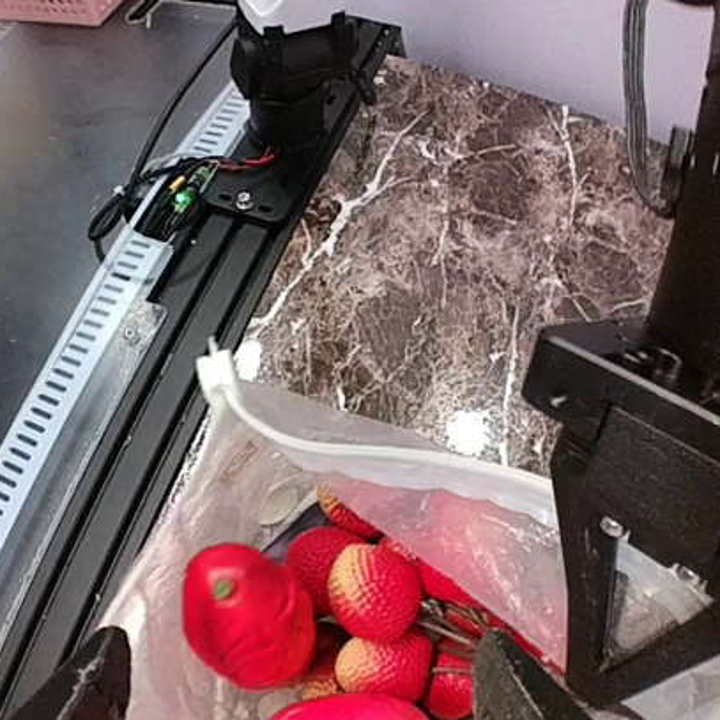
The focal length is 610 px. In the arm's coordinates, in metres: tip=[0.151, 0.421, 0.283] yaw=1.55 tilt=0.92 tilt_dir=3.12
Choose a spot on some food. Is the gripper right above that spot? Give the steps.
Food: pixel (248, 611)
Where the gripper would land: (302, 651)
Gap right in the picture ≈ -0.018 m
Gap up in the picture ≈ 0.015 m
Picture right, in the arm's axes = (cos(yaw), sin(yaw)) = (cos(1.55), sin(1.55)) = (0.021, 1.000)
Picture up, in the arm's axes = (-sin(yaw), cos(yaw)) = (-1.000, 0.021)
Move = gap right × picture right + gap up × picture up = -0.018 × (0.021, 1.000) + 0.015 × (-1.000, 0.021) = (-0.015, -0.018) m
New position = tip + move = (0.151, 0.421) + (-0.015, -0.018) = (0.136, 0.403) m
Length of the move = √((-0.015)² + (-0.018)²) = 0.023 m
Lined up (within 0.02 m)? 0.023 ≥ 0.02, so no
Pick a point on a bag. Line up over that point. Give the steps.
Bag: pixel (480, 520)
Where the gripper would land: (302, 651)
Gap right in the picture ≈ 0.048 m
Gap up in the picture ≈ 0.034 m
Picture right, in the arm's axes = (cos(yaw), sin(yaw)) = (cos(1.55), sin(1.55)) = (0.021, 1.000)
Picture up, in the arm's axes = (-sin(yaw), cos(yaw)) = (-1.000, 0.021)
Move = gap right × picture right + gap up × picture up = 0.048 × (0.021, 1.000) + 0.034 × (-1.000, 0.021) = (-0.033, 0.049) m
New position = tip + move = (0.151, 0.421) + (-0.033, 0.049) = (0.118, 0.470) m
Length of the move = √((-0.033)² + 0.049²) = 0.059 m
Already lined up (within 0.02 m)? 0.059 ≥ 0.02, so no
